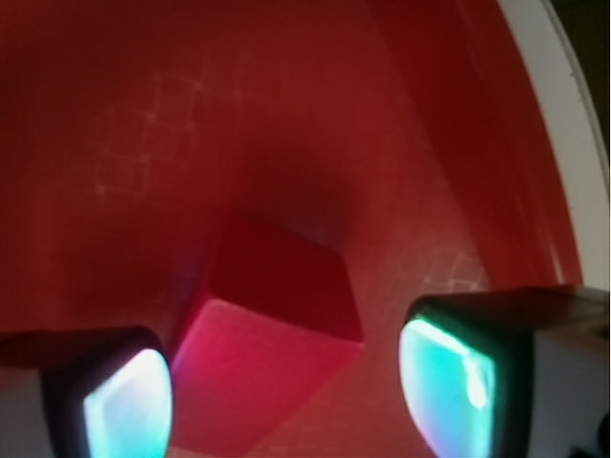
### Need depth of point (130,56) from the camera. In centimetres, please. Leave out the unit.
6.5

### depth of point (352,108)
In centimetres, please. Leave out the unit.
7.5

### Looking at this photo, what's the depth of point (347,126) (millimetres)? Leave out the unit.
76

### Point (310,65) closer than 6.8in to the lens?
yes

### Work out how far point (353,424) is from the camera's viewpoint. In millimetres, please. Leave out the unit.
99

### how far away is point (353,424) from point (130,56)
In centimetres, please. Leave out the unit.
11.9

